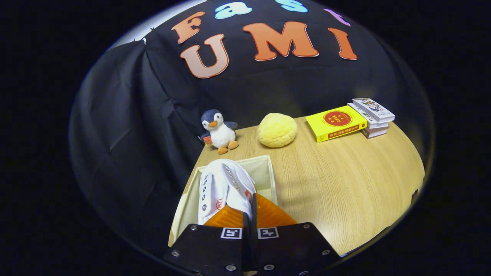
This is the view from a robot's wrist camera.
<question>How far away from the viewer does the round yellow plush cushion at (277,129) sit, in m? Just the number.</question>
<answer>0.466</answer>
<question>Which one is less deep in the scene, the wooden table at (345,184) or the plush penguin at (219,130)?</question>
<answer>wooden table</answer>
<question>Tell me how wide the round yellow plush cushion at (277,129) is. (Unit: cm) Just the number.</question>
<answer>15.5</answer>
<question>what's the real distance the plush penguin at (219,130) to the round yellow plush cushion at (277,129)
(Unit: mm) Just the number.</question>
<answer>253</answer>
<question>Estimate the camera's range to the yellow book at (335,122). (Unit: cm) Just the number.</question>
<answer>45.7</answer>
